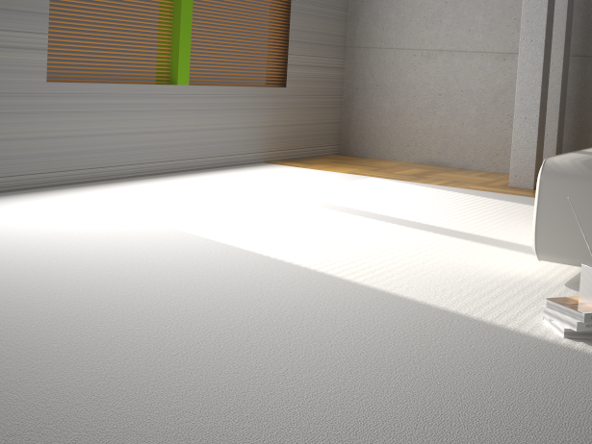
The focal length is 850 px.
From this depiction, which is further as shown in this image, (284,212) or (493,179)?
(493,179)

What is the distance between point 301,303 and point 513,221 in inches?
95.3

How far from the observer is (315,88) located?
801 centimetres

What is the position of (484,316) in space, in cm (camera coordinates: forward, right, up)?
(307, 67, -33)

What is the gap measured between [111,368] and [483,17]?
6158 mm

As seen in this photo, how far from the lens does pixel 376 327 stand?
2.87 meters

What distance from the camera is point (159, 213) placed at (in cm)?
469

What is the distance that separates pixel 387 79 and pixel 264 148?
1610 mm

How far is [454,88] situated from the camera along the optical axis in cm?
787

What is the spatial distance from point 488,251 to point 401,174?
3.02 meters

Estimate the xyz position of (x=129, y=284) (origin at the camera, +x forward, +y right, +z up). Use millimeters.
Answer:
(3206, -618, -231)

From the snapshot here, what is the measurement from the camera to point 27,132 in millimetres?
5145

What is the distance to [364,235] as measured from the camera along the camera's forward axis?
441 cm

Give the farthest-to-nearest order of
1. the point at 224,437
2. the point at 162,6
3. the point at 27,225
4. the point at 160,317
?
the point at 162,6
the point at 27,225
the point at 160,317
the point at 224,437

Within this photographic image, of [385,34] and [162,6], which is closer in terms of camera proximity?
[162,6]

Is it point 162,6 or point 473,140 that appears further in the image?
point 473,140

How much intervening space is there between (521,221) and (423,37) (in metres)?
3.32

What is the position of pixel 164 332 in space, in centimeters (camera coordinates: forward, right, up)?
(269, -41, -34)

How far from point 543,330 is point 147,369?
4.51 feet

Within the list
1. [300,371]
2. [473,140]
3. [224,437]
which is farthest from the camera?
[473,140]

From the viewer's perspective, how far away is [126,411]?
208 cm

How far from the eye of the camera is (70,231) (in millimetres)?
4099

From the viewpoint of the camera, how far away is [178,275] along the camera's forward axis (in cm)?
339
